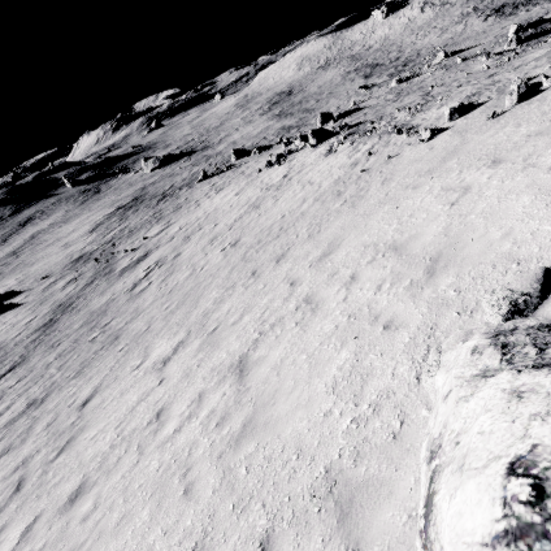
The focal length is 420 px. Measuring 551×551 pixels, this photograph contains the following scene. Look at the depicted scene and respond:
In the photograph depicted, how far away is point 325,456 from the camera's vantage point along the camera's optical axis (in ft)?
17.8

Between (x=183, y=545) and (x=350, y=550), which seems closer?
(x=350, y=550)

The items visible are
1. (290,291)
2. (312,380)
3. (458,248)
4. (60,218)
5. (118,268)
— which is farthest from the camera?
(60,218)

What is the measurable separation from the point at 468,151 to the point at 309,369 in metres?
7.98

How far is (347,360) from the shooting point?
6.89 meters

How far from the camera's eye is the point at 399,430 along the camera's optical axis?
505 centimetres

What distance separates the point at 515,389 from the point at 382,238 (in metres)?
6.75

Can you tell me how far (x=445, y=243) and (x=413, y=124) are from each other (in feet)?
43.7

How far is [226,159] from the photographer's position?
5325 cm

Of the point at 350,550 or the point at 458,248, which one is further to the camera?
the point at 458,248

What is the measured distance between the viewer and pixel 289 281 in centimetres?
1111

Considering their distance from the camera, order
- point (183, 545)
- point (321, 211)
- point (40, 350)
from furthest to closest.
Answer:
1. point (40, 350)
2. point (321, 211)
3. point (183, 545)

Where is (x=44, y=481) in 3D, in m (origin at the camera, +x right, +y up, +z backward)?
(-5.34, -4.76, -8.94)

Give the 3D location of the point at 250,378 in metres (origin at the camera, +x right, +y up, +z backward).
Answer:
(-0.52, -2.05, -8.06)

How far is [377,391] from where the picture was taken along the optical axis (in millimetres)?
5849

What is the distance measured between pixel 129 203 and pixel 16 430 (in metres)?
44.7

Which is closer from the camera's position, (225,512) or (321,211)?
(225,512)

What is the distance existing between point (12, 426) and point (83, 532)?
7476 millimetres

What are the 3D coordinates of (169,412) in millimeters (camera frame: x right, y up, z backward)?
(-2315, -2982, -8693)

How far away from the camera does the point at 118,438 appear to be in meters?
8.88

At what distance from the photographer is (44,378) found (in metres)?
14.6

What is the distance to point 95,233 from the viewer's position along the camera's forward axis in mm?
43939

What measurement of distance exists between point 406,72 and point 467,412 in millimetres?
58268
